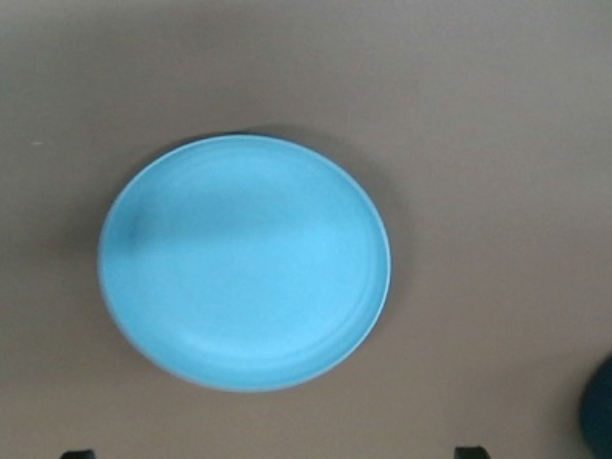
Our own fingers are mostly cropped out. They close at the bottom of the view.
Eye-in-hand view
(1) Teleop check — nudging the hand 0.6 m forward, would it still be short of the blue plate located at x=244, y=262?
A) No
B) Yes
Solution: A) No
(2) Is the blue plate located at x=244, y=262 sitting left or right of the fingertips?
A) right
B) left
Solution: B) left
